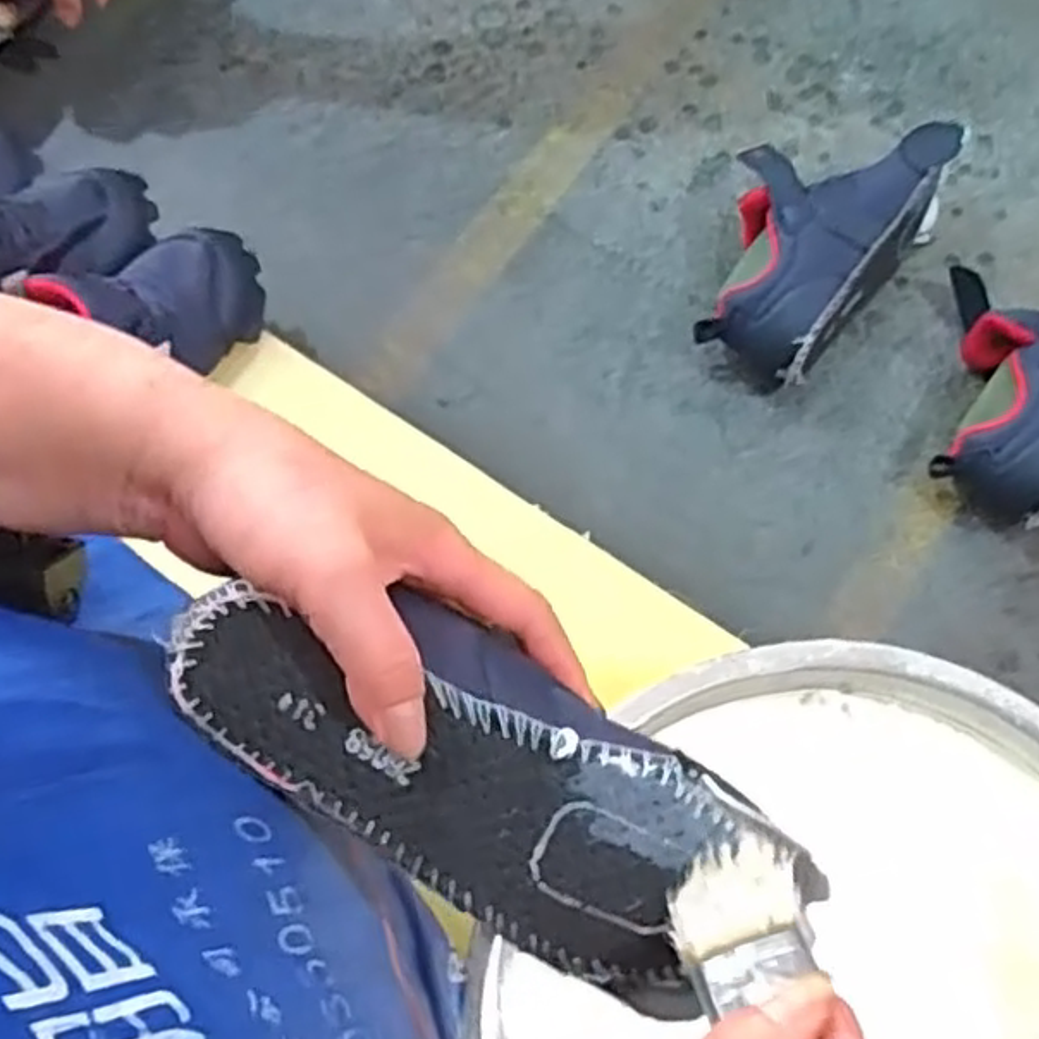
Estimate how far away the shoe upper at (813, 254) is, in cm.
71.0
